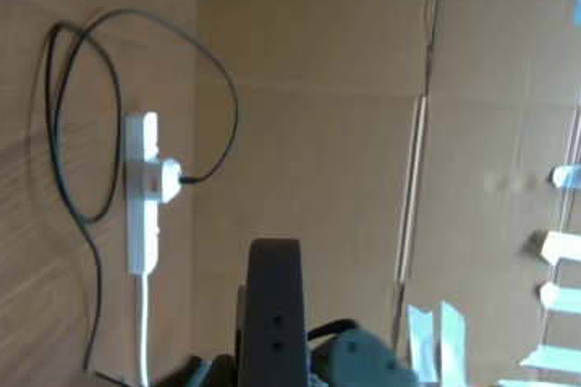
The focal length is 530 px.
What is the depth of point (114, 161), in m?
0.597
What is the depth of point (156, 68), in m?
0.735
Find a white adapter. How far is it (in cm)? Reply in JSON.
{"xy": [152, 172], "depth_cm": 62.9}
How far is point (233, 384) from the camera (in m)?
0.080
